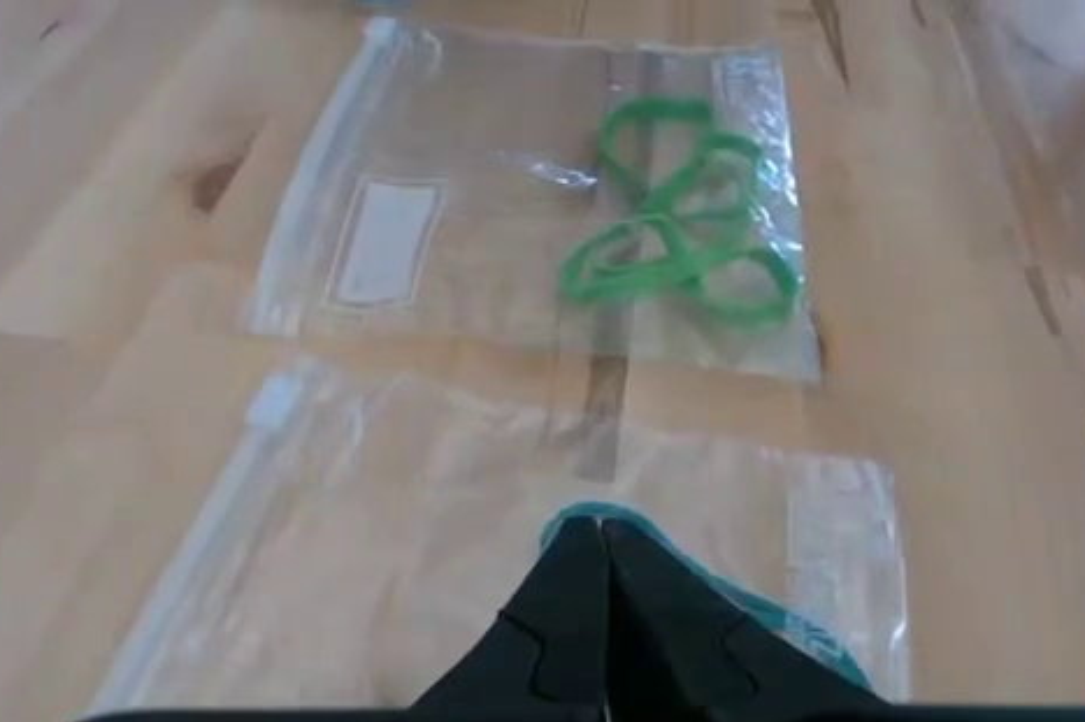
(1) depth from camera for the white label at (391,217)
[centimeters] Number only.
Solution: 23.7
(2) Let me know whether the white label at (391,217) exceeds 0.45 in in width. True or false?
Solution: True.
